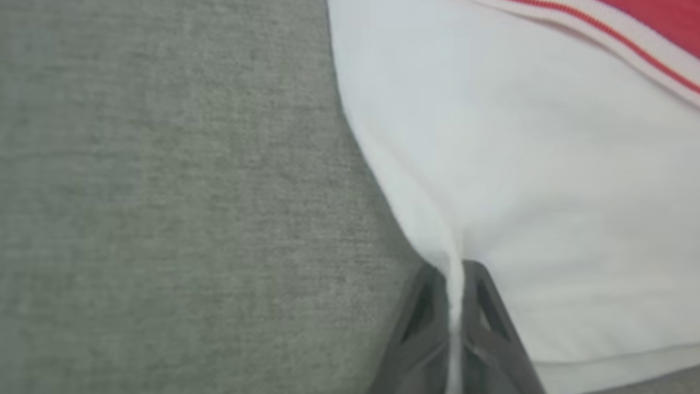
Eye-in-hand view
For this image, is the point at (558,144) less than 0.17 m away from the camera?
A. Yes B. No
A
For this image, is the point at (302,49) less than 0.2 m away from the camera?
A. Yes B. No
A
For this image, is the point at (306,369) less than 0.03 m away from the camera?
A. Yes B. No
B
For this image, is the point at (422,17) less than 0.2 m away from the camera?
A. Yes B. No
A
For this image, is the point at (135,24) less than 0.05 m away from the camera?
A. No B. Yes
A
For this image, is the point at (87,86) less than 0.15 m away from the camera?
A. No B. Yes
B
